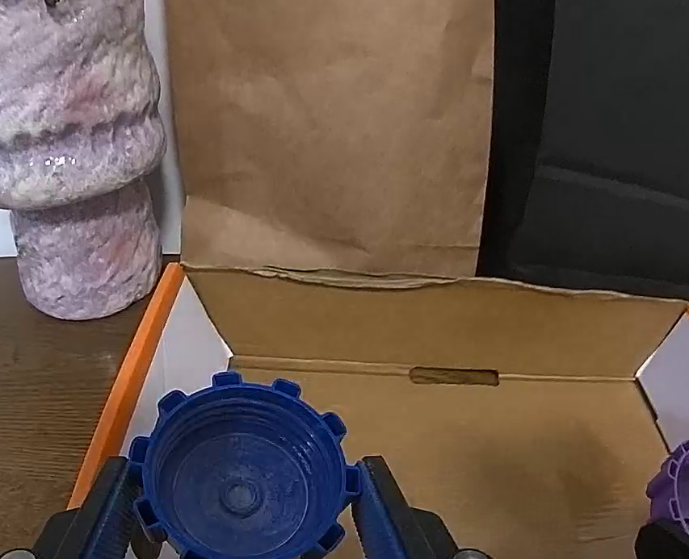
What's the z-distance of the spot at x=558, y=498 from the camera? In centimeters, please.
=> 22.5 centimeters
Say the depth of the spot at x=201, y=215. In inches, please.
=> 13.0 inches
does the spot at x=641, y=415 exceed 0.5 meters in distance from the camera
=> no
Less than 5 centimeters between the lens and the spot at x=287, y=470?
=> no
